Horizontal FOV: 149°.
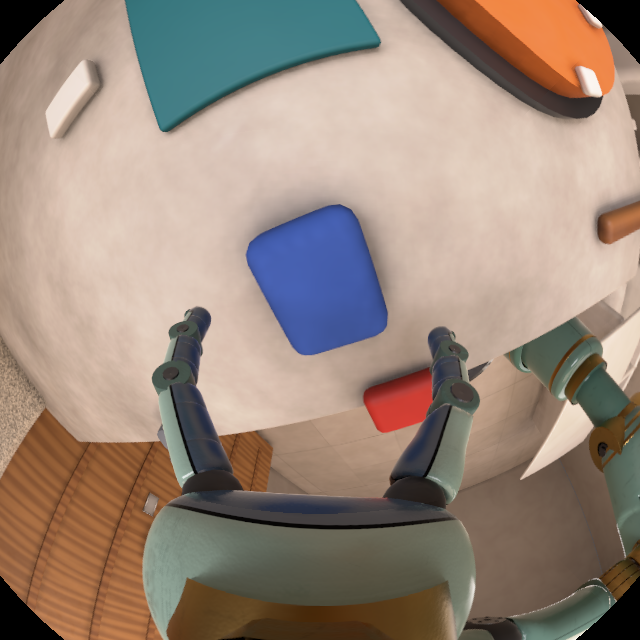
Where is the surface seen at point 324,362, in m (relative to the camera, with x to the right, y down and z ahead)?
(0.003, 0.028, 0.162)

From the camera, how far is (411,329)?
0.484 feet

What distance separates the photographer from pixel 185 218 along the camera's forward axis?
0.114m

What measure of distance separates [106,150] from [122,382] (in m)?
0.210

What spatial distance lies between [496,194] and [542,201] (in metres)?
0.042

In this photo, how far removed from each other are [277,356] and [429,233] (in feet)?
0.393

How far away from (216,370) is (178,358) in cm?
11.9

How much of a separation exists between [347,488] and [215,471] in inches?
113.17

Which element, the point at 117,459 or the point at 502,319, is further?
the point at 117,459

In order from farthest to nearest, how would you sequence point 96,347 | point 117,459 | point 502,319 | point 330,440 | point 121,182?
point 330,440 → point 117,459 → point 96,347 → point 502,319 → point 121,182

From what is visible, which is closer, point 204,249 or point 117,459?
point 204,249

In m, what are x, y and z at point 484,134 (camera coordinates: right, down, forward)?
(0.088, -0.099, 0.084)

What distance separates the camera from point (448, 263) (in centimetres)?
12.5

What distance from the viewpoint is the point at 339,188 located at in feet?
0.353

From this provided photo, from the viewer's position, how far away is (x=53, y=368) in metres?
0.197

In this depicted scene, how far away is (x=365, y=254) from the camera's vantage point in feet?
0.340

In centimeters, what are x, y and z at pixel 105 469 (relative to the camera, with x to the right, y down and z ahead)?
(-81.9, 57.1, 56.0)

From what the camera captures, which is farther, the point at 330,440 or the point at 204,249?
the point at 330,440

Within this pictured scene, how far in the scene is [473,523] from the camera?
2.059 metres

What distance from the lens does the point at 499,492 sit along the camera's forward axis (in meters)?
2.213

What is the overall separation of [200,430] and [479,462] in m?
3.195

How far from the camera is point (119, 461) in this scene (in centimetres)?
63.8

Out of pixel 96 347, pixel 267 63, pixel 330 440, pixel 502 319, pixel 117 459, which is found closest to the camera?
pixel 267 63
